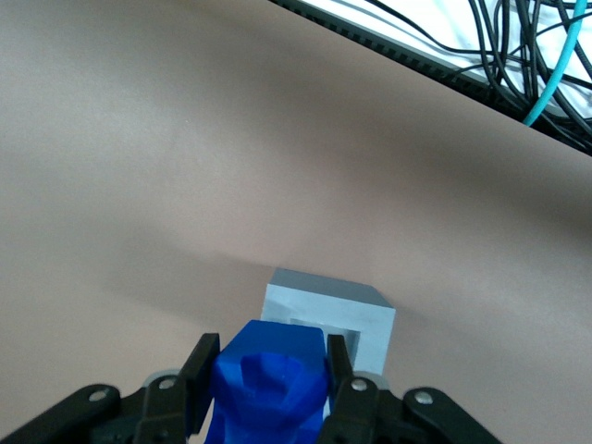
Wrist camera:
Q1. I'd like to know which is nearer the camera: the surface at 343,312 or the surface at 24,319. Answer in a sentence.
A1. I'd say the surface at 343,312.

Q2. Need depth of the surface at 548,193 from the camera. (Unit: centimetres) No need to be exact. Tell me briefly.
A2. Approximately 33 centimeters.

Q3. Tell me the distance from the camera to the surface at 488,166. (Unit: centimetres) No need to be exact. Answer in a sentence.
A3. It's roughly 32 centimeters from the lens.

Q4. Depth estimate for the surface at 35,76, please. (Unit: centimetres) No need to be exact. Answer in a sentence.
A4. I'd estimate 32 centimeters.

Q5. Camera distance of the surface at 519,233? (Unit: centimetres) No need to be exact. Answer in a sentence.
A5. Its depth is about 33 centimeters.

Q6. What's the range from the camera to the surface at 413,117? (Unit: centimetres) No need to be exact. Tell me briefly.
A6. About 32 centimeters from the camera.

